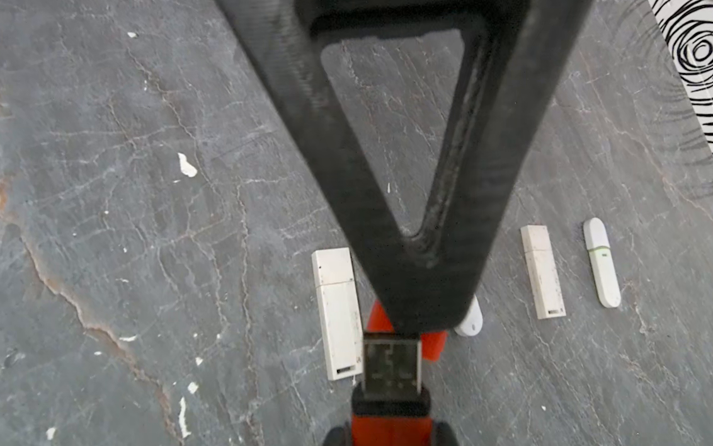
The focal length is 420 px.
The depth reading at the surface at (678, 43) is 47.1 centimeters.
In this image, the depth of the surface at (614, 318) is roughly 29.1 centimeters.
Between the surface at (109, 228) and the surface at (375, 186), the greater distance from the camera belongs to the surface at (109, 228).
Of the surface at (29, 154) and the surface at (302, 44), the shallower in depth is the surface at (302, 44).
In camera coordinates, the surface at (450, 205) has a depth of 7.7 centimeters.
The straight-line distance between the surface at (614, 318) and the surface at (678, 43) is 37.9 centimeters.
